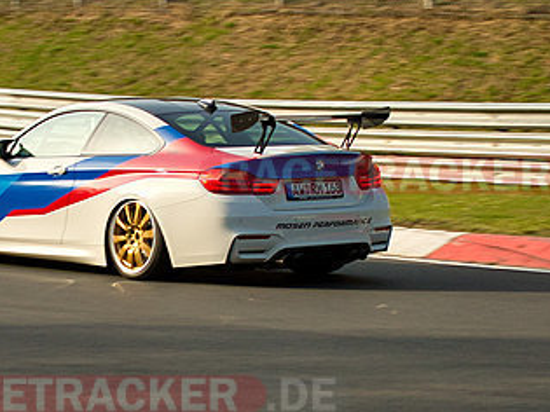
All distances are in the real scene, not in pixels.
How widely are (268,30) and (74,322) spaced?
1576cm

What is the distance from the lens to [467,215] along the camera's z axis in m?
14.8

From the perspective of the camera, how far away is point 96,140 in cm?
1155

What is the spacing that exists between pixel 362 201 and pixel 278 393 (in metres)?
4.00

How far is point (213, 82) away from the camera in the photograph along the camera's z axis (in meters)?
23.5

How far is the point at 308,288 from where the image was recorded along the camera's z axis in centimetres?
1103

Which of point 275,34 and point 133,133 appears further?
point 275,34

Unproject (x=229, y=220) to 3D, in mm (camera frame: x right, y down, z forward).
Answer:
(-333, 109, 10516)

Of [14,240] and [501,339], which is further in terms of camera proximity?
[14,240]

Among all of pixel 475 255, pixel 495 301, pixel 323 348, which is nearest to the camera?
pixel 323 348

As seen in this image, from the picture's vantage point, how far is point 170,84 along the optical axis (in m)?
24.0

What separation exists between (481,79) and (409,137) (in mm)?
3230

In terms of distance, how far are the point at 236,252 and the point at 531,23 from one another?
40.5 feet

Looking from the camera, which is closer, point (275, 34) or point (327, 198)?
point (327, 198)

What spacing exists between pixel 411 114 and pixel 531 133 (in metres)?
1.50

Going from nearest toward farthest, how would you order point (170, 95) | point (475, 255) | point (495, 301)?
point (495, 301), point (475, 255), point (170, 95)

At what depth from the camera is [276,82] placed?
2269cm

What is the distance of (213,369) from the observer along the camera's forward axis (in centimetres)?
791

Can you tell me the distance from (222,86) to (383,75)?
9.80 ft

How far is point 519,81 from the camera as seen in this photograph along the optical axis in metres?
20.3

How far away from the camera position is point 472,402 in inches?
280

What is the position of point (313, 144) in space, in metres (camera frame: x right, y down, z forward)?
(0.29, -0.48, 11.22)

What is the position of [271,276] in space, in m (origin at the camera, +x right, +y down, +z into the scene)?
(-0.03, 0.58, 11.77)
